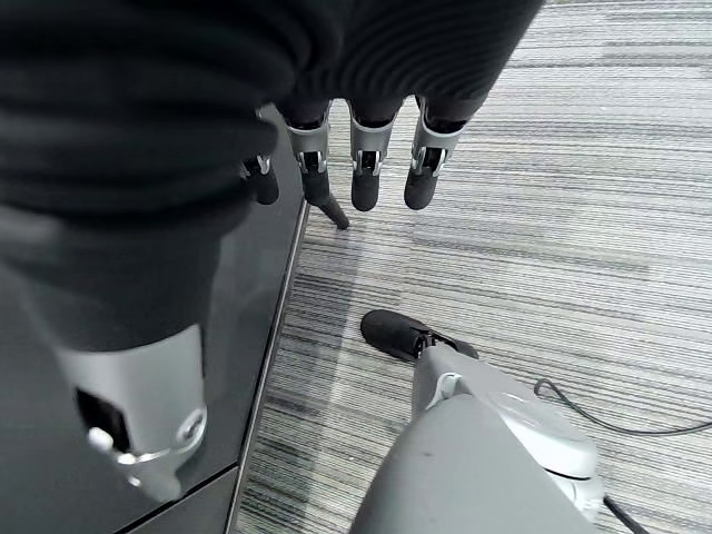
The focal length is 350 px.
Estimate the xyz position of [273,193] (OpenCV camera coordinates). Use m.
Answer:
(-0.034, -0.048, 0.186)

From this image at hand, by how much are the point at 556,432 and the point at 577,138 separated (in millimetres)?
526

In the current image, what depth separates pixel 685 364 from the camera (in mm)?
470

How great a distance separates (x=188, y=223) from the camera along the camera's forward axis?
0.209 ft

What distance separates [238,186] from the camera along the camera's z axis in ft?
0.23

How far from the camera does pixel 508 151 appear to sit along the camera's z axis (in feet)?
1.93

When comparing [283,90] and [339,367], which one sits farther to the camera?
[339,367]

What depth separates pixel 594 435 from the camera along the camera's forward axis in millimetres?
484

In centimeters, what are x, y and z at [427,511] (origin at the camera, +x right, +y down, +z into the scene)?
(2.3, 5.7, 8.9)

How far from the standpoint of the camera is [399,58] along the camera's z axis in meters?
0.07

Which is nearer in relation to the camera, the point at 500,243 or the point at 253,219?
the point at 253,219

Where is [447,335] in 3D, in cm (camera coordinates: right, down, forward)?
(17.6, 8.2, 56.2)

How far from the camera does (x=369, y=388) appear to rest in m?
0.58

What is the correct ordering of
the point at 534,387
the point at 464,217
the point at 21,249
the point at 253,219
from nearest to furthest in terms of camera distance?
1. the point at 21,249
2. the point at 253,219
3. the point at 534,387
4. the point at 464,217

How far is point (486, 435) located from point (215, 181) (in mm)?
143

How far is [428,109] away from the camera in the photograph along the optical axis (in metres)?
0.10

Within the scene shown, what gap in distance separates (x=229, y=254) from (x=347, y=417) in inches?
15.50

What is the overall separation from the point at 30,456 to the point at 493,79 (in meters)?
0.25

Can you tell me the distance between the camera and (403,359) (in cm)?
57.1

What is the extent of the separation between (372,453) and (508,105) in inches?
24.53

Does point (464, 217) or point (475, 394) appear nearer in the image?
point (475, 394)

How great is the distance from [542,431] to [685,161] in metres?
0.55

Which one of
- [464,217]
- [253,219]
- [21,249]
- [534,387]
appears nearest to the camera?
[21,249]
